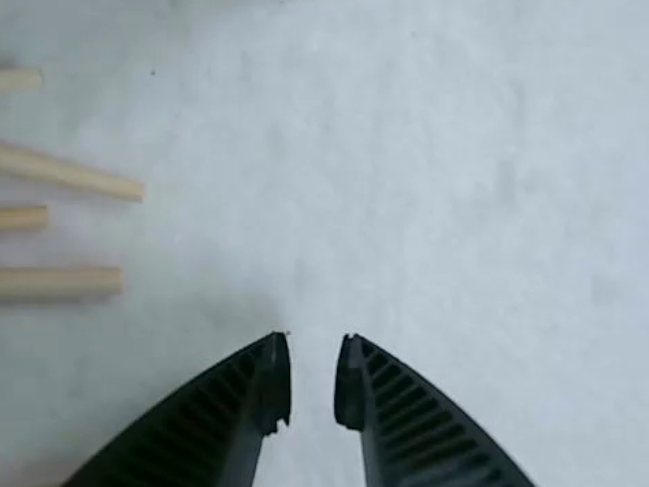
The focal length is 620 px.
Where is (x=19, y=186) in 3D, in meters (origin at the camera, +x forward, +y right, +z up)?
(0.145, -0.071, 0.013)

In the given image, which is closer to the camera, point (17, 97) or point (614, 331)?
point (17, 97)

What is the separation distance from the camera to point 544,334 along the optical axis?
191 mm

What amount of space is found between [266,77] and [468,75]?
2.45 inches

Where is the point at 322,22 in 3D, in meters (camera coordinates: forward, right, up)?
(0.172, -0.001, 0.060)

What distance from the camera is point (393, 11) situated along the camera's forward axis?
17.9 centimetres

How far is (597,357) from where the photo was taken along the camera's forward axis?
0.199 metres

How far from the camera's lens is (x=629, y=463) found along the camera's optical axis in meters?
0.201

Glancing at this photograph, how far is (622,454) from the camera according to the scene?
0.200m

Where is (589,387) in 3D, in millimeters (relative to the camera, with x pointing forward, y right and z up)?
(197, 86, -47)

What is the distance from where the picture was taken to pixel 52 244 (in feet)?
0.482

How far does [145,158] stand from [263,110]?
0.109ft

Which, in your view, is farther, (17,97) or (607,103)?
(607,103)

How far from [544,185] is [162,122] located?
0.116m

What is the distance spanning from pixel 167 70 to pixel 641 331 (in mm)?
169

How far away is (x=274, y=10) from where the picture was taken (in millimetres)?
168

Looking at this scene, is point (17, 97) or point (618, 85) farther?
point (618, 85)

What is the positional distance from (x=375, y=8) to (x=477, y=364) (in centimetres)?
10.7

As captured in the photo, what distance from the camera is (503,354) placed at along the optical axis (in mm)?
186

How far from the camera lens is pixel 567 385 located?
194mm

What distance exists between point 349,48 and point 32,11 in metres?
0.080
